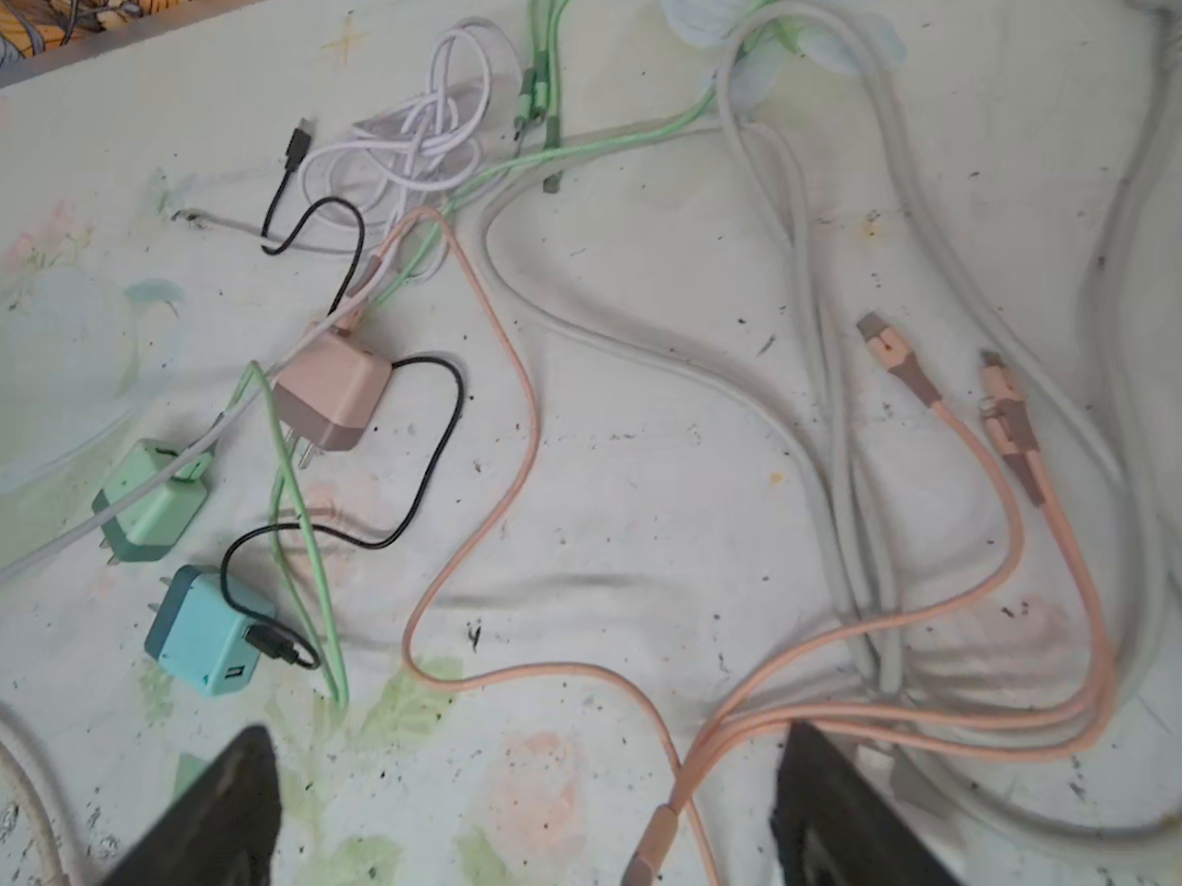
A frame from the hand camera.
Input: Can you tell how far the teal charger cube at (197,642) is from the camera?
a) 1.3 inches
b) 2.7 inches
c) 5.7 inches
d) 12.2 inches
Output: d
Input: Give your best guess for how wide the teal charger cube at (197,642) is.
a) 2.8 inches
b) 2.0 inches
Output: b
